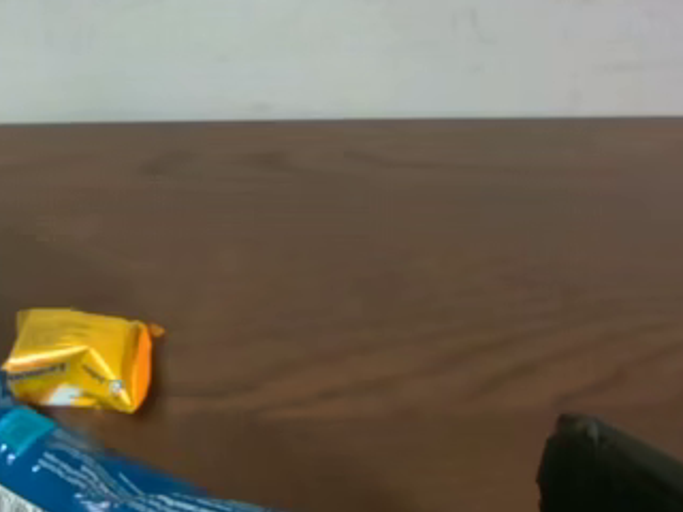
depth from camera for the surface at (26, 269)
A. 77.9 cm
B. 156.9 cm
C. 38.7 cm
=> C
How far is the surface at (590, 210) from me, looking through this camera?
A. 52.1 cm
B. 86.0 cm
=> A
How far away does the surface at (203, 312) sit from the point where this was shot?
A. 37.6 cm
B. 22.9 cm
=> A
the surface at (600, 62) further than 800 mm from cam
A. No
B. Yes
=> A
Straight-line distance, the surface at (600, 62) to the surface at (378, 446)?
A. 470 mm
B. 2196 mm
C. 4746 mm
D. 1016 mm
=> A
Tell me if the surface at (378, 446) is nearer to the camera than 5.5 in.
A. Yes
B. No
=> B
